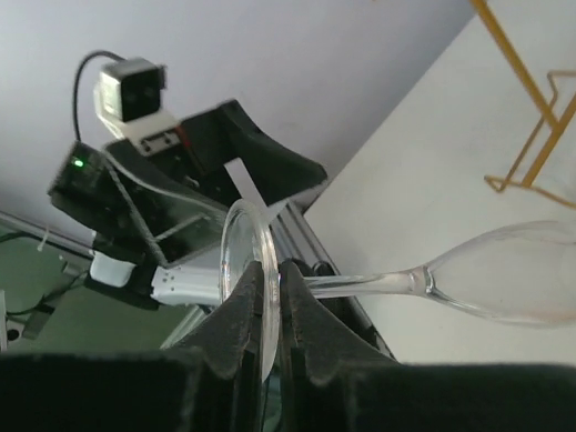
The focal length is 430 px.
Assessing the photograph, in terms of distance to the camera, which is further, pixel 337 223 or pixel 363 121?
pixel 363 121

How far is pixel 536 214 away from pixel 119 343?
33.85 inches

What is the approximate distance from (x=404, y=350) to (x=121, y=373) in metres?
0.584

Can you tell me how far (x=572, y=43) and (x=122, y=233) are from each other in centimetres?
62.1

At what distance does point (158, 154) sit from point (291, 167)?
0.352 feet

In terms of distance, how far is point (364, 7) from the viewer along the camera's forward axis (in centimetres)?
75.0

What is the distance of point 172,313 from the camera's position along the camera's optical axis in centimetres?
96.4

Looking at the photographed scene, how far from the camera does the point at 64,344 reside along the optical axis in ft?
2.979

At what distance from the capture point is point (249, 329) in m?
0.090

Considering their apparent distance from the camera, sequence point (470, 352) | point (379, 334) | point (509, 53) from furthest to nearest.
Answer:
point (379, 334), point (470, 352), point (509, 53)

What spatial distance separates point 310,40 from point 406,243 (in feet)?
1.269

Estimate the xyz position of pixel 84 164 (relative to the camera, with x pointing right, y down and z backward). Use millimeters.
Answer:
(-178, -45, -374)

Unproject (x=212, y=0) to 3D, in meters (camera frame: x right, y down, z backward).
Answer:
(-0.118, -0.335, -0.670)

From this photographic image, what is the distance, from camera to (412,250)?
0.631 meters

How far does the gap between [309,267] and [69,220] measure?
44.7 centimetres

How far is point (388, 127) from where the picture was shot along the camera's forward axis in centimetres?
79.0

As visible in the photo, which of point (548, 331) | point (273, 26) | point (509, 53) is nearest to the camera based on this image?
point (509, 53)

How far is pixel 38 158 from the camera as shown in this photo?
0.713 m

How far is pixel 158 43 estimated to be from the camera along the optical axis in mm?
678

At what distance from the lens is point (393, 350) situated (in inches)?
22.86

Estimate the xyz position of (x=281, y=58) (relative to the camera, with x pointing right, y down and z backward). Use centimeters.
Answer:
(-1.2, -27.4, -75.4)

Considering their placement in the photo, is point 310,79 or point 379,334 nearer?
point 379,334
